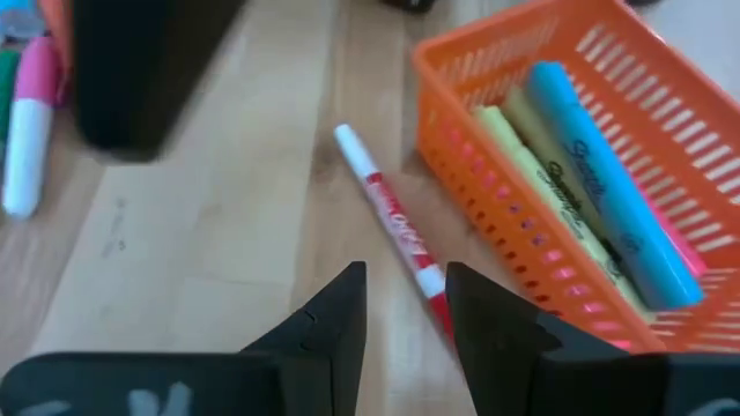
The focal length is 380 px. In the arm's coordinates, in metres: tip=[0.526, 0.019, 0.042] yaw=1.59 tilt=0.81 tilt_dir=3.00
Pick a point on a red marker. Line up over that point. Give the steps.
Red marker: pixel (407, 240)
Going straight down, the gripper lands at: (376, 306)
Gap right in the image: about 0.013 m
Gap up in the image: about 0.027 m
Image right, in the arm's axes = (cos(yaw), sin(yaw)) = (cos(1.59), sin(1.59)) = (-0.019, 1.000)
Image up, in the arm's axes = (-sin(yaw), cos(yaw)) = (-1.000, -0.019)
Move = gap right * image right + gap up * image up = 0.013 * (-0.019, 1.000) + 0.027 * (-1.000, -0.019) = (-0.027, 0.012) m
New position = tip + move = (0.526, 0.019) + (-0.027, 0.012) = (0.499, 0.031) m
Distance to move = sqrt((-0.027)^2 + 0.012^2) = 0.030 m
Lined up already (within 0.02 m)? 0.030 >= 0.02, so no
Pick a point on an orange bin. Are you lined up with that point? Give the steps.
Orange bin: pixel (666, 117)
Going straight down, the gripper lands at: (376, 306)
Gap right in the image: about 0.128 m
Gap up in the image: about 0.082 m
Image right, in the arm's axes = (cos(yaw), sin(yaw)) = (cos(1.59), sin(1.59)) = (-0.019, 1.000)
Image up, in the arm's axes = (-sin(yaw), cos(yaw)) = (-1.000, -0.019)
Move = gap right * image right + gap up * image up = 0.128 * (-0.019, 1.000) + 0.082 * (-1.000, -0.019) = (-0.084, 0.126) m
New position = tip + move = (0.526, 0.019) + (-0.084, 0.126) = (0.442, 0.145) m
Distance to move = sqrt((-0.084)^2 + 0.126^2) = 0.151 m
Lined up (within 0.02 m)? 0.151 >= 0.02, so no
